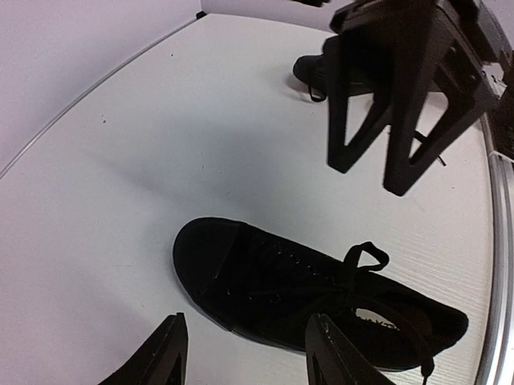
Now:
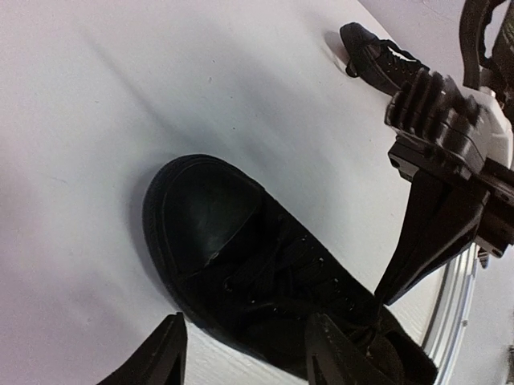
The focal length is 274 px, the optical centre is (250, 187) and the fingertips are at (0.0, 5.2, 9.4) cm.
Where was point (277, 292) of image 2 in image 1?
[265, 287]
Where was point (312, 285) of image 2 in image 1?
[288, 275]
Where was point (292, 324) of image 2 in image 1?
[286, 307]
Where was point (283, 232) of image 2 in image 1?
[253, 245]
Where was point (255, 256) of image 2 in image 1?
[241, 267]
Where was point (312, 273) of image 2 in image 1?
[286, 266]
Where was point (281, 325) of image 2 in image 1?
[280, 311]
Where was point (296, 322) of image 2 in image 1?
[290, 306]
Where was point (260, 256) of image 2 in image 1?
[244, 266]
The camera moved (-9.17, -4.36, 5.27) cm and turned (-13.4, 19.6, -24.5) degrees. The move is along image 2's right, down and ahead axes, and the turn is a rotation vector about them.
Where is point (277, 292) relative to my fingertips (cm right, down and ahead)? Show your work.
Same point in image 1: (265, 287)
Lens distortion: small
Without the rotation = (265, 287) rotated by (13.4, -19.6, 24.5) degrees = (143, 201)
Disparity in x = 143 - 277 = -134 px
Pixels from centre = 143 - 250 = -107 px
Depth = (focal length * move right - pixels from centre * move ahead) / disparity = (274 * (-9.17) - (-107) * 5.27) / (-134) = (-2512.58 - (-563.89)) / (-134) = -1948.69 / (-134) = 14.5 cm
Right of the camera ~ 1.5 cm
Down from the camera ~ 5.9 cm
From the fingertips = (right, down, depth) - fingertips = (1.5, 5.9, 14.5) - (0.0, 5.2, 9.4) = (1.5, 0.7, 5.1) cm
Between the fingers? no
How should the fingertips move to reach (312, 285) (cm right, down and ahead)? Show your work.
Same point in image 1: (288, 275)
Lens distortion: small
Without the rotation = (288, 275) rotated by (13.4, -19.6, 24.5) degrees = (170, 199)
Disparity in x = 170 - 312 = -142 px
Pixels from centre = 170 - 250 = -80 px
Depth = (focal length * move right - pixels from centre * move ahead) / disparity = (274 * (-9.17) - (-80) * 5.27) / (-142) = (-2512.58 - (-421.6)) / (-142) = -2090.98 / (-142) = 14.7 cm
Right of the camera ~ 3.5 cm
Down from the camera ~ 5.6 cm
From the fingertips = (right, down, depth) - fingertips = (3.5, 5.6, 14.7) - (0.0, 5.2, 9.4) = (3.5, 0.4, 5.3) cm
Between the fingers? no
